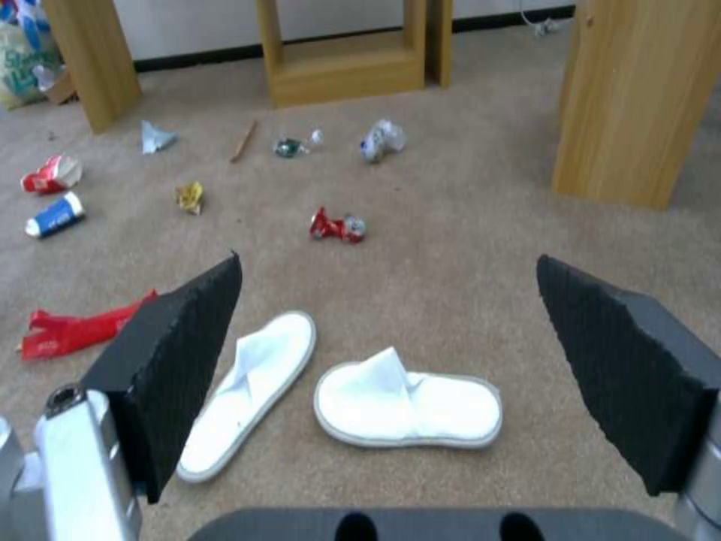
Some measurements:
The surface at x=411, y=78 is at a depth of 1375 mm.
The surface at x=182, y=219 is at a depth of 946 mm.
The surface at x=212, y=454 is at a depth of 510 mm.
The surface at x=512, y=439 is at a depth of 514 mm.
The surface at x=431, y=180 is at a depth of 972 mm.
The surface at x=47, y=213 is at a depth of 964 mm.
